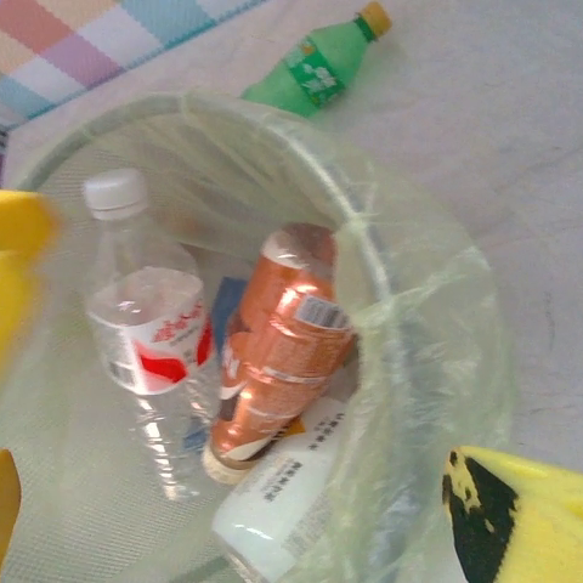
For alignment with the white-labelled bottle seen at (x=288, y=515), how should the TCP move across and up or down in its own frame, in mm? right by 30 millimetres; down by 126 millimetres
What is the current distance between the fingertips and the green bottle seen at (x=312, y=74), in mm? 429 millimetres
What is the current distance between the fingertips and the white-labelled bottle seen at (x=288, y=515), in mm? 158 millimetres
